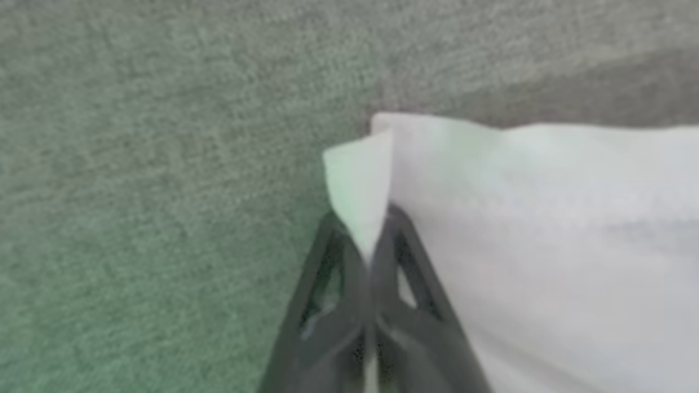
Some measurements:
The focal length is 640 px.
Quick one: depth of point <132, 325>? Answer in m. About 0.109m.
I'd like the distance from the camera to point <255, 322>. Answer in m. About 0.110m.
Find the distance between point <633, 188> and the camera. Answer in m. About 0.103m.
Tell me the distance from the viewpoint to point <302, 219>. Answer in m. About 0.107m.
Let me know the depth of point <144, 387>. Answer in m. About 0.111m.
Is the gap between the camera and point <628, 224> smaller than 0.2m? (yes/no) Yes.
